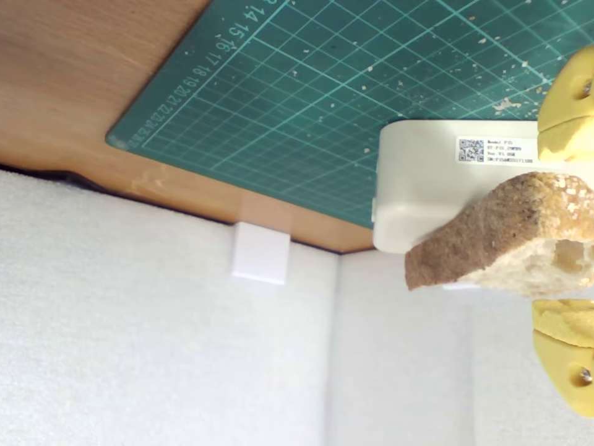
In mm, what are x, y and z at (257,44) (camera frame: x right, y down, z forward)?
(-19, -87, 230)

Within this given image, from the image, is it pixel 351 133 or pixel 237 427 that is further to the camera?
pixel 237 427

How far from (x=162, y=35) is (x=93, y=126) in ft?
0.453

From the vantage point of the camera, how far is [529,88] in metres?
0.240

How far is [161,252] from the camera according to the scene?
19.63 inches

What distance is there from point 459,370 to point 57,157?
0.424 m

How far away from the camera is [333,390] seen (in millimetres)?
582

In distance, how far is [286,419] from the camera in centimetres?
54.7

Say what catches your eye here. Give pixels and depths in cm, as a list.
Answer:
- bread [515,235]: 20.5 cm
- mat [340,74]: 24.6 cm

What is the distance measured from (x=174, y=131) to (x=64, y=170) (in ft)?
0.571

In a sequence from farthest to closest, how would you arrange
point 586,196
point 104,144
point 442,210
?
point 104,144 → point 442,210 → point 586,196

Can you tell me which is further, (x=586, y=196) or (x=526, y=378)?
(x=526, y=378)

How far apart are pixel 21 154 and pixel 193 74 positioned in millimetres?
241

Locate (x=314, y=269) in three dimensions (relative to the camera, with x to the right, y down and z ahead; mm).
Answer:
(23, 61, 615)

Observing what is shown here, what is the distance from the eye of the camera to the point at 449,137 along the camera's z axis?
271 millimetres

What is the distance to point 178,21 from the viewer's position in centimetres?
22.4

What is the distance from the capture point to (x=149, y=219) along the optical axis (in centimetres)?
49.7

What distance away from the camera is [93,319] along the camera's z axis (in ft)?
1.472
